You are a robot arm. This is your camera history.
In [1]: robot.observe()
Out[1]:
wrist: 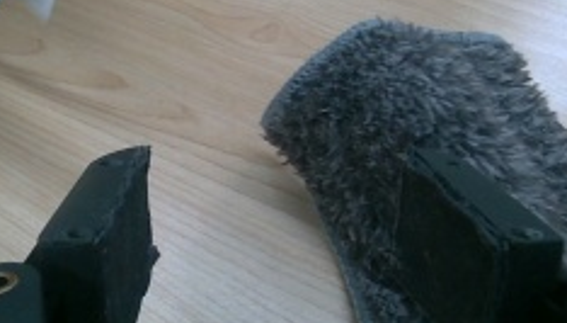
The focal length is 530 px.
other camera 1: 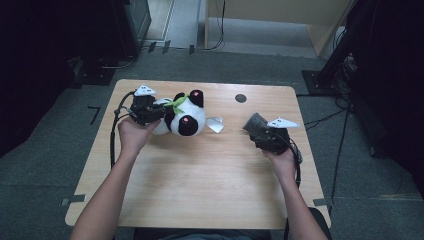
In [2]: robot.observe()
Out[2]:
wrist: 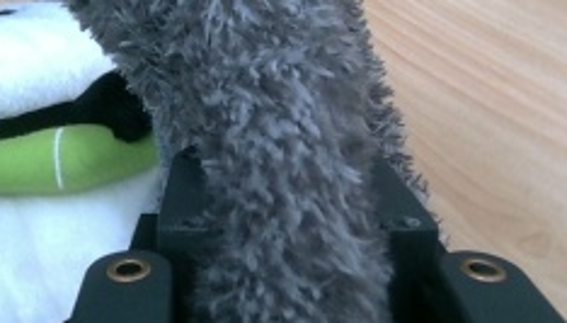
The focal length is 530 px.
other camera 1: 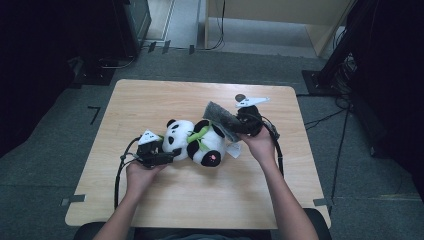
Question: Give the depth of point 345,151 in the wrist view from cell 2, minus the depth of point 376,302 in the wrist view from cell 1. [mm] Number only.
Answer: -77

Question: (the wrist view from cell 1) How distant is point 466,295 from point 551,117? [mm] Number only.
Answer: 126

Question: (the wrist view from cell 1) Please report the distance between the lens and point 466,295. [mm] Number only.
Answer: 80

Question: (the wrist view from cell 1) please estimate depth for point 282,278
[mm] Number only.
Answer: 175

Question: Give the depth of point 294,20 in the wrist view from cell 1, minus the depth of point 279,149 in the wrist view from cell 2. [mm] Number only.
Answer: 171

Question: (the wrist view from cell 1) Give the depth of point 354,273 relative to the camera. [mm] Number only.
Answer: 168

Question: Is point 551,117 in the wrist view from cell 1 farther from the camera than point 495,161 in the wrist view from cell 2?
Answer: no

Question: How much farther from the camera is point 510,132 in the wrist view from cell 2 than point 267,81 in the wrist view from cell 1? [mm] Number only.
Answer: 50

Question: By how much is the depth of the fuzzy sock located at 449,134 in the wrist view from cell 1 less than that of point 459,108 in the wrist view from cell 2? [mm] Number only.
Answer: 144

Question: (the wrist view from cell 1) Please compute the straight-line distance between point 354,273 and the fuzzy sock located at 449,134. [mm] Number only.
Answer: 53

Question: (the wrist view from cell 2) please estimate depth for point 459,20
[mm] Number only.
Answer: 321

